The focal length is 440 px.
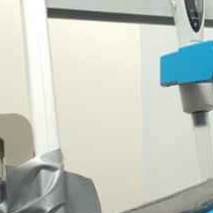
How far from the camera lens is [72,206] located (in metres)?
0.362

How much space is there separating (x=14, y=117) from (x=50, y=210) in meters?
0.080

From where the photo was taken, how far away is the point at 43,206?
1.170 ft

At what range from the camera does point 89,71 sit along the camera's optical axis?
108.5cm

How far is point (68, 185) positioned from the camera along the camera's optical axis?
0.367 meters

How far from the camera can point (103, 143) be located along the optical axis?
1.081 meters

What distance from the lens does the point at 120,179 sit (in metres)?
1.077

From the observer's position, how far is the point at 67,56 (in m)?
1.071

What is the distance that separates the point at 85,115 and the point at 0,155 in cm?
69.9

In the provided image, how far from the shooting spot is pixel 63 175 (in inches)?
14.53

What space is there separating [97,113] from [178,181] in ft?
1.410

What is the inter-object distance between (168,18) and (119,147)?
0.652 metres

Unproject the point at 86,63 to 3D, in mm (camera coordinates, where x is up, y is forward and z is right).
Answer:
(103, 1084, -46)

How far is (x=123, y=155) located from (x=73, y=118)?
0.495ft

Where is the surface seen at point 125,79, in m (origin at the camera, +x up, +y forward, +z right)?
(0.068, 1.109, 0.048)

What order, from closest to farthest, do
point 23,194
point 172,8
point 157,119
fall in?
point 23,194
point 172,8
point 157,119

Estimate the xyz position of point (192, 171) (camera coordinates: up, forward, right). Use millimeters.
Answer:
(-99, 657, 129)

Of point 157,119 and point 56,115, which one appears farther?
point 157,119

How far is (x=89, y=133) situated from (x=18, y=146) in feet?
2.304

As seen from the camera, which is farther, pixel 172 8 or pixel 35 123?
pixel 172 8

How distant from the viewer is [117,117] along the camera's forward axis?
109.6cm

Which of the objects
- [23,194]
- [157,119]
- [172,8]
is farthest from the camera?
[157,119]
